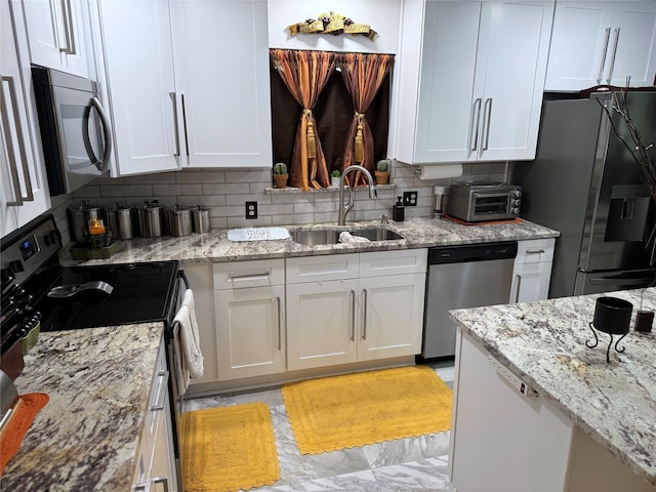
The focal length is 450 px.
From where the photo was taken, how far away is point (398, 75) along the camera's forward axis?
9.89ft

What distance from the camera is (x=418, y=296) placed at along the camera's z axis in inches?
113

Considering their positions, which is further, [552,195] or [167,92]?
[552,195]

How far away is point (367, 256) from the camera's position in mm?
2699

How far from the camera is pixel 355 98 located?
307 cm

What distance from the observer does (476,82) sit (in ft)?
9.32

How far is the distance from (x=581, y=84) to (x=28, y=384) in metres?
3.39

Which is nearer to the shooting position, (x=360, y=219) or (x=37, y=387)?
(x=37, y=387)

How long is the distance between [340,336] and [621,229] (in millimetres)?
1848

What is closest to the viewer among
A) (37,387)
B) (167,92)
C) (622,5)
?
(37,387)

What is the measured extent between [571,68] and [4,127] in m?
3.13

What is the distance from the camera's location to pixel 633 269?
2.91m

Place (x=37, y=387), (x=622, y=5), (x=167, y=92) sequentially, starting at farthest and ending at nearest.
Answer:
1. (x=622, y=5)
2. (x=167, y=92)
3. (x=37, y=387)

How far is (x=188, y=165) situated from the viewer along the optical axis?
2557 mm

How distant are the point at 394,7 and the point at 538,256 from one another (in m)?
1.87

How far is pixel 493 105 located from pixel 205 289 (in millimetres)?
2123

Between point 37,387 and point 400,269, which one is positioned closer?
point 37,387

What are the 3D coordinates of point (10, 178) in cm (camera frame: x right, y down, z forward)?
(-82, -17, 118)

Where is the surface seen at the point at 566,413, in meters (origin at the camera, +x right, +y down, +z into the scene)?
(0.63, 0.44, 1.20)

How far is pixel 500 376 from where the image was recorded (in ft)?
5.07

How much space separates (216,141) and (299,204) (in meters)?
0.75

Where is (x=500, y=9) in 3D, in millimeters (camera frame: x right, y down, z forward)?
(1044, -1429, 2750)

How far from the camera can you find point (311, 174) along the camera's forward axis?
3.10m
